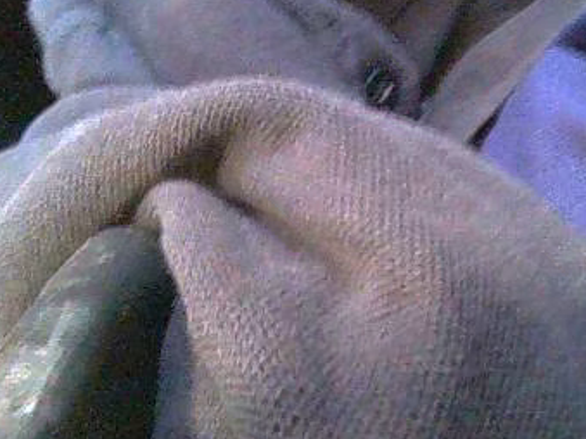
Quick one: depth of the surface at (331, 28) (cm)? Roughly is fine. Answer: about 14 centimetres
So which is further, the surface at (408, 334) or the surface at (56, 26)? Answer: the surface at (56, 26)
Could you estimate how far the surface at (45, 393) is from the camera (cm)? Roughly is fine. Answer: about 7 centimetres
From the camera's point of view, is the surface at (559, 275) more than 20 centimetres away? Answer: no
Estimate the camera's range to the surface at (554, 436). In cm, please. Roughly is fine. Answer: about 7 centimetres
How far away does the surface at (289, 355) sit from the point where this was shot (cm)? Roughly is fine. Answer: about 7 centimetres
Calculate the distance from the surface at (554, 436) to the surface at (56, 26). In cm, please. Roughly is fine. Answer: about 13 centimetres
